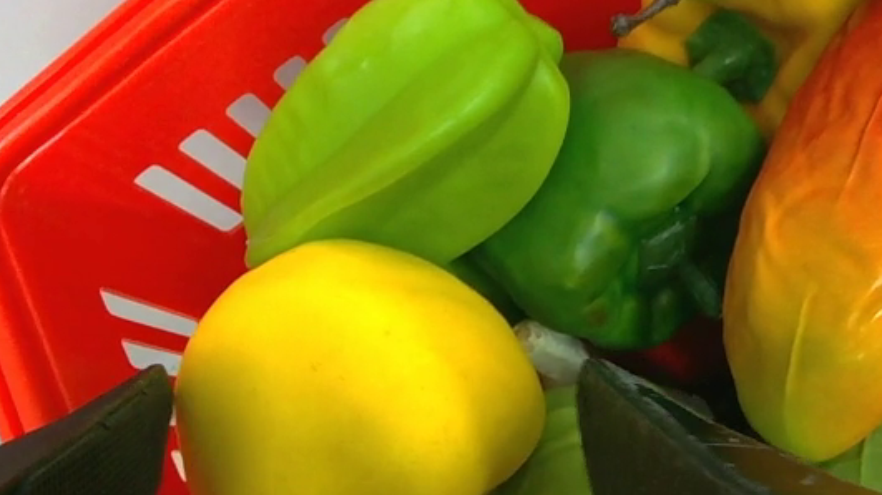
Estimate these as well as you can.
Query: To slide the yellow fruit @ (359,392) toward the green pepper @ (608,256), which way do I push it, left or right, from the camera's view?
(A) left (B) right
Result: (B) right
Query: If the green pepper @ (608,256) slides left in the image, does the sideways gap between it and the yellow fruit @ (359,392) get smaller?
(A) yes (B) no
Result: (A) yes
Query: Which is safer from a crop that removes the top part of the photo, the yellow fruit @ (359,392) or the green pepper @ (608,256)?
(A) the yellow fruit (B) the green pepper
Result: (A) the yellow fruit
